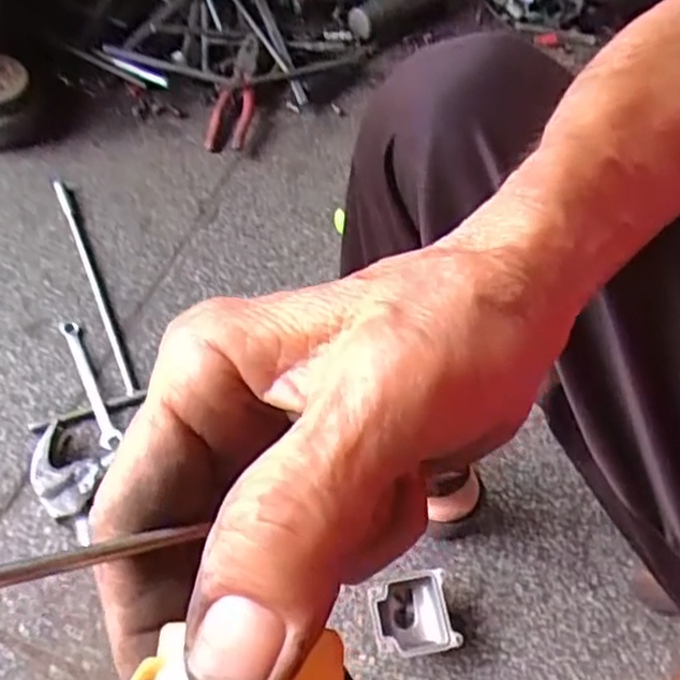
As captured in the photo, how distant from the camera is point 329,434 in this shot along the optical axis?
11.8 centimetres

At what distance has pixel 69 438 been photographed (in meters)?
0.673

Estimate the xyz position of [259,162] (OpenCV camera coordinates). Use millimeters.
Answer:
(-102, -223, 903)

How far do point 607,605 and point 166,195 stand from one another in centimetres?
63.7

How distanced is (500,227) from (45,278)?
69.5 centimetres

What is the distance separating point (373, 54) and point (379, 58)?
0.013m

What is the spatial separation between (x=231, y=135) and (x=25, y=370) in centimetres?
39.4

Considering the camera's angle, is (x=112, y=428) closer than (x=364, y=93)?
Yes

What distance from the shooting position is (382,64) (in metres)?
1.043

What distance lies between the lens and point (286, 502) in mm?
112

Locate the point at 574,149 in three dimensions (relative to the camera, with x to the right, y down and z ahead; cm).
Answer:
(6.7, -5.4, 20.5)

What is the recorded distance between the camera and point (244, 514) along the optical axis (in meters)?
0.113

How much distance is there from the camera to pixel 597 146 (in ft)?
0.690

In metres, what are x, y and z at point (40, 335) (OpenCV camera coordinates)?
(-0.306, -0.005, 0.733)

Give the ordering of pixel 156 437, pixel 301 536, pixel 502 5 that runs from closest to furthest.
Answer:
pixel 301 536
pixel 156 437
pixel 502 5

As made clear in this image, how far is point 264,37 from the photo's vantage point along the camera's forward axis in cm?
99.9

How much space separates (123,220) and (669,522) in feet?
2.194

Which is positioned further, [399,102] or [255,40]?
[255,40]

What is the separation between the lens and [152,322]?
75.3 cm

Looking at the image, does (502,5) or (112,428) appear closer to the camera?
(112,428)

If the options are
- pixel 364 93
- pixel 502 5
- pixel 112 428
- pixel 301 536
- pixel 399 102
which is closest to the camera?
pixel 301 536

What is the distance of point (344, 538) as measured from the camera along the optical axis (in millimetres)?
115

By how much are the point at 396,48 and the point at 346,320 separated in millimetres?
1014
